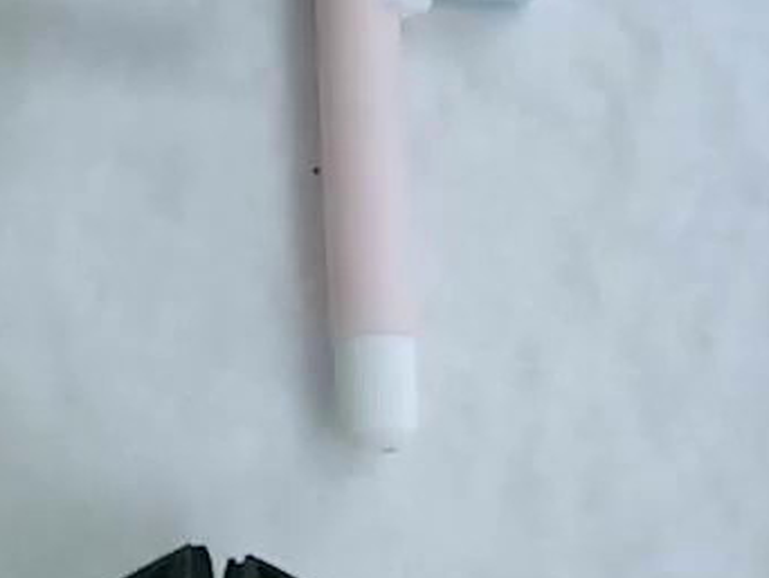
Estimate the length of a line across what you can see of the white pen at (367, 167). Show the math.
Physical size ≈ 1.3 cm
Endpoints: (321, 170), (405, 166)
Size in the image = √((405 - 321)² + (170 - 166)²) = 84 px
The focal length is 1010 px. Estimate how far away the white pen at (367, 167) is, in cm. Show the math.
Depth = focal length · physical size / size in the image = 1010 · 1.3 / 84 = 15.6 cm
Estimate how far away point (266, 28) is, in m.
0.163
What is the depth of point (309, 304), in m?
0.159
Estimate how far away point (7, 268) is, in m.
0.155
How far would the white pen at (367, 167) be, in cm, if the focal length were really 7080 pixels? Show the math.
Depth = focal length · physical size / size in the image = 7080 · 1.3 / 84 = 109.6 cm
